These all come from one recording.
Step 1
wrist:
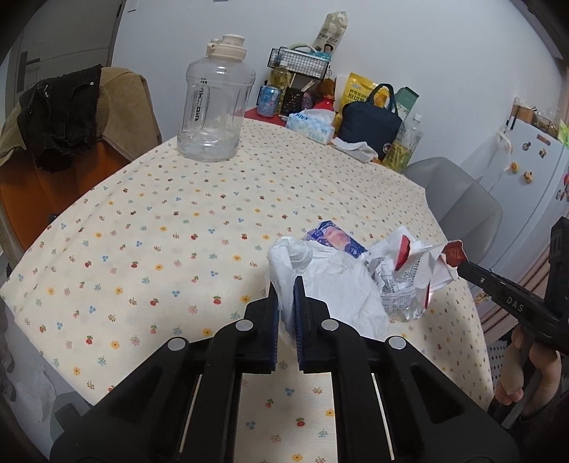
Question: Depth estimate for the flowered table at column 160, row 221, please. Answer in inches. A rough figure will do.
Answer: 9

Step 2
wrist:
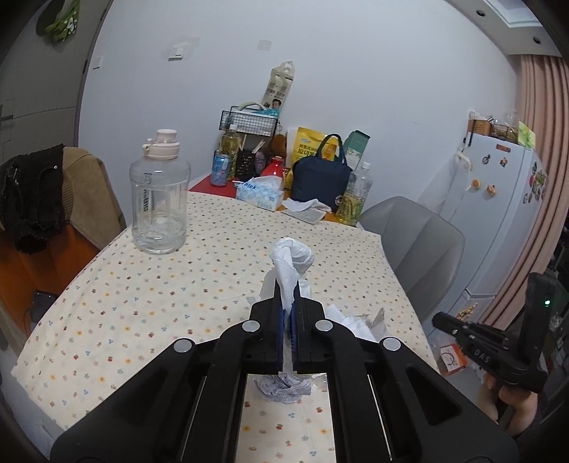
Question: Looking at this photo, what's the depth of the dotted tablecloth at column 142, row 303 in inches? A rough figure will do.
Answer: 11

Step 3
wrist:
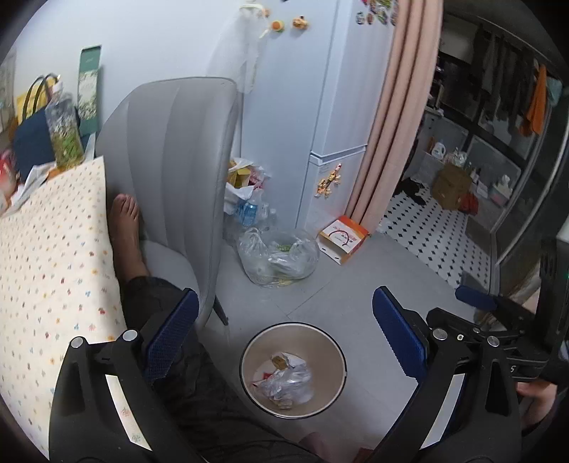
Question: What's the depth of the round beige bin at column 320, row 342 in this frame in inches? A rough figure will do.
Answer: 20

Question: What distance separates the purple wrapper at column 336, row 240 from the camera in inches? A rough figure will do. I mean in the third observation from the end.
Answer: 10

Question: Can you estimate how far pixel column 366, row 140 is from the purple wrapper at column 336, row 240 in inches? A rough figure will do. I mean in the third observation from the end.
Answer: 24

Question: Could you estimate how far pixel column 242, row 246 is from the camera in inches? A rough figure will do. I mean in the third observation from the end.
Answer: 9

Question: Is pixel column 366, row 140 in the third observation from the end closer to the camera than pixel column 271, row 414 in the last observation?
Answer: no

